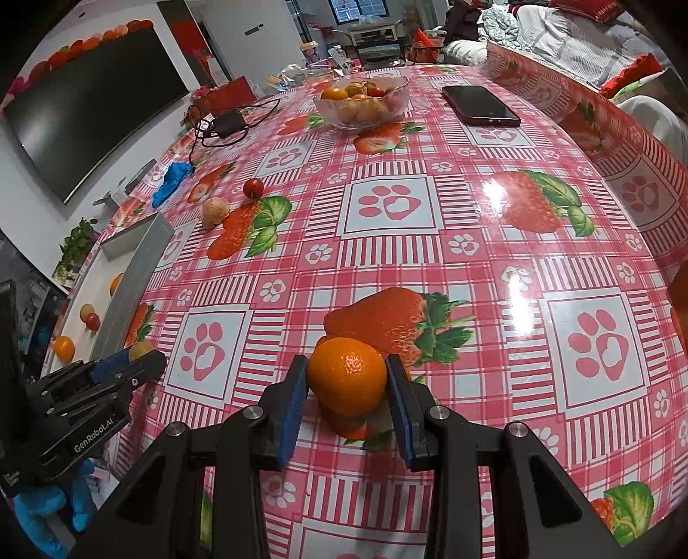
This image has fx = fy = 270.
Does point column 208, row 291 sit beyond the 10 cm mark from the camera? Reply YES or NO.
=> YES
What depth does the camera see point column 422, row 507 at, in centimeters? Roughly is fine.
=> 9 cm
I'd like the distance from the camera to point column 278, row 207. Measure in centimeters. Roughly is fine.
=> 23 cm
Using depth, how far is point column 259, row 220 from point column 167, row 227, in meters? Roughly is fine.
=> 0.15 m
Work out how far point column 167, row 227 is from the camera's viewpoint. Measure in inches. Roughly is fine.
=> 10 in
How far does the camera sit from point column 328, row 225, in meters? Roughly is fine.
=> 0.20 m
